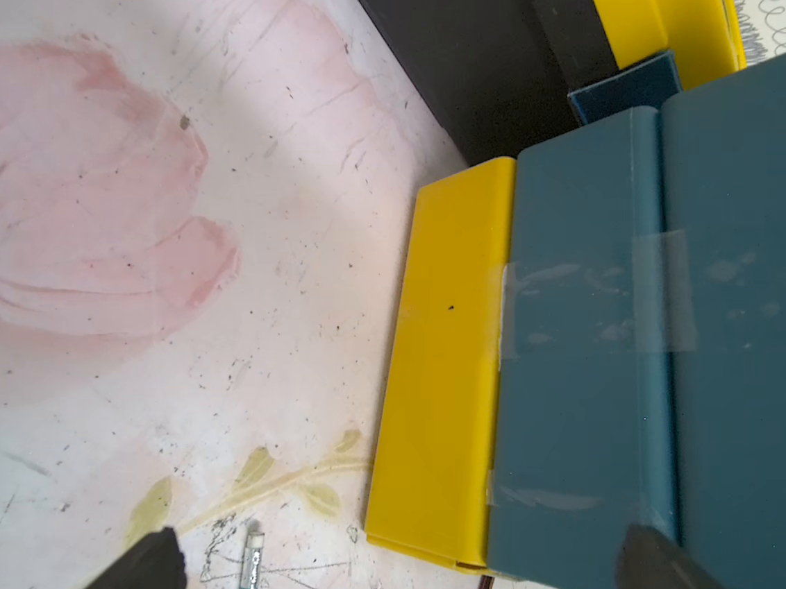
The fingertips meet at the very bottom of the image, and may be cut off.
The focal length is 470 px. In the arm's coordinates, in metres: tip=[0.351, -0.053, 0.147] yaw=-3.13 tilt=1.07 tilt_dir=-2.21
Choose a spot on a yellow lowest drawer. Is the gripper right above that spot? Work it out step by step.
Yellow lowest drawer: at (426, 519)
Going straight down, the gripper lands at: (145, 508)
Gap right in the picture: about 0.111 m
Gap up in the picture: about -0.009 m
Picture right, in the arm's axes = (cos(yaw), sin(yaw)) = (cos(-3.13), sin(-3.13)) = (-1.000, -0.012)
Picture up, in the arm's axes = (-sin(yaw), cos(yaw)) = (0.012, -1.000)
Move = gap right * picture right + gap up * picture up = 0.111 * (-1.000, -0.012) + (-0.009) * (0.012, -1.000) = (-0.111, 0.008) m
Target = tip + move = (0.351, -0.053) + (-0.111, 0.008) = (0.240, -0.045) m
Length of the move = sqrt((-0.111)^2 + 0.008^2) = 0.111 m
Lined up (within 0.02 m)? 0.111 >= 0.02, so no
